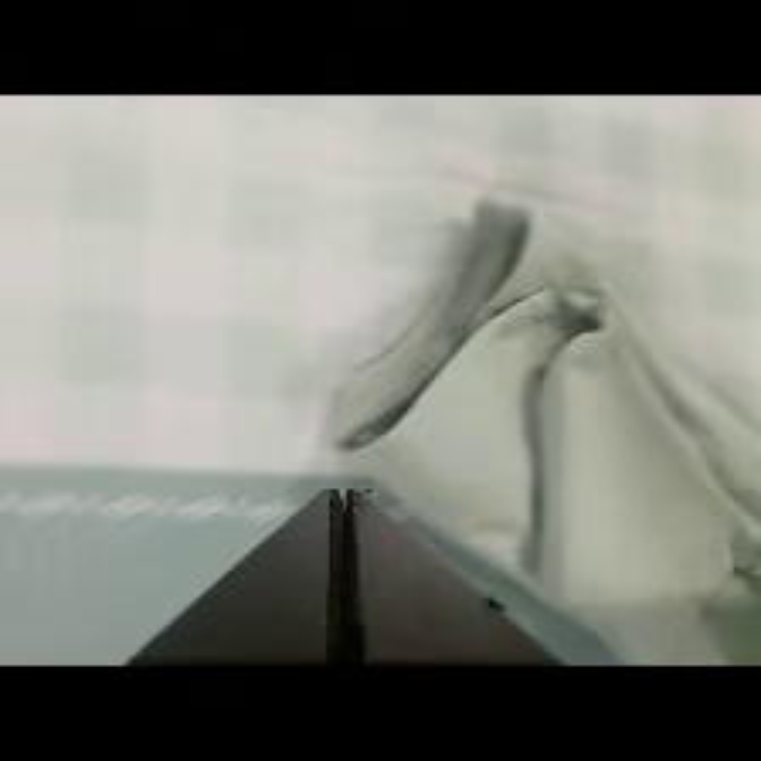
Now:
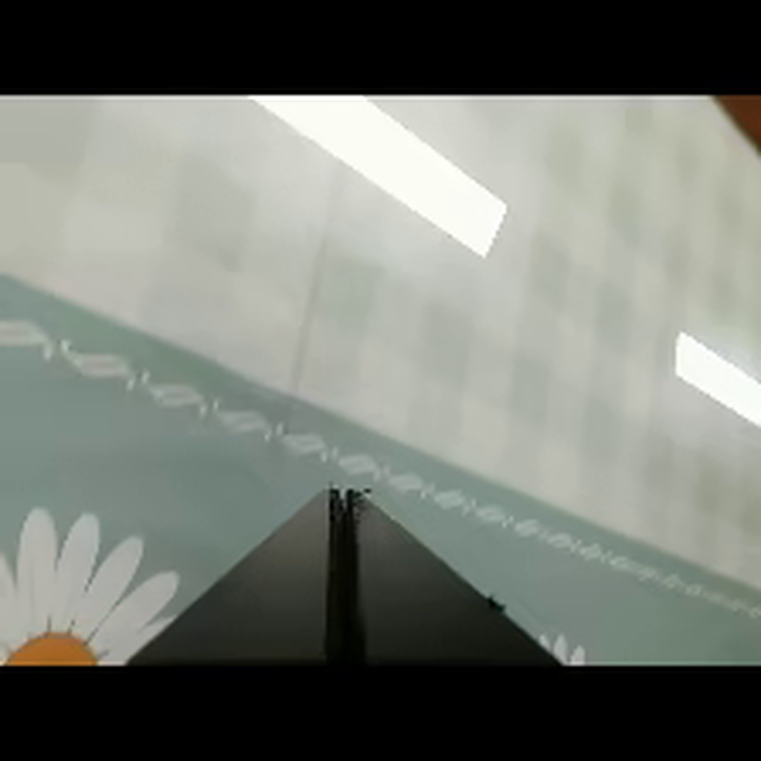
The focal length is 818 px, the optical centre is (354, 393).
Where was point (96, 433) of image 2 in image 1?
[207, 567]
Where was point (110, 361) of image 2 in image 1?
[206, 508]
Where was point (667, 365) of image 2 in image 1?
out of view
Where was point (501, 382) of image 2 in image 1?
[596, 396]
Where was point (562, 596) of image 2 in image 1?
[697, 581]
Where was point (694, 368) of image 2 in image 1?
out of view
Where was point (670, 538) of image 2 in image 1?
out of view
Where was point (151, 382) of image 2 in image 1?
[243, 513]
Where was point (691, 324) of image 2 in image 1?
out of view
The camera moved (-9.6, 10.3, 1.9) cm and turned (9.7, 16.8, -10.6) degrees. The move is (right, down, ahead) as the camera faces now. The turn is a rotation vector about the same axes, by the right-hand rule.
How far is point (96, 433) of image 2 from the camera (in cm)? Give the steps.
In image 1: (207, 567)
Lens distortion: small
Without the rotation = (207, 567) rotated by (-9.7, -16.8, 10.6) degrees = (-128, 688)
Parallax in y = 688 - 433 = 255 px
Pixels from centre = 688 - 393 = 295 px
Depth = (focal length * move down - pixels from centre * move ahead) / parallax = (818 * 10.3 - 295 * 1.9) / 255 = (8425.4 - 560.5) / 255 = 7864.9 / 255 = 30.8 cm
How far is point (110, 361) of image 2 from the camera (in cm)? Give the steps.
In image 1: (206, 508)
Lens distortion: small
Without the rotation = (206, 508) rotated by (-9.7, -16.8, 10.6) degrees = (-111, 617)
Parallax in y = 617 - 361 = 256 px
Pixels from centre = 617 - 393 = 224 px
Depth = (focal length * move down - pixels from centre * move ahead) / parallax = (818 * 10.3 - 224 * 1.9) / 256 = (8425.4 - 425.6) / 256 = 7999.8 / 256 = 31.2 cm
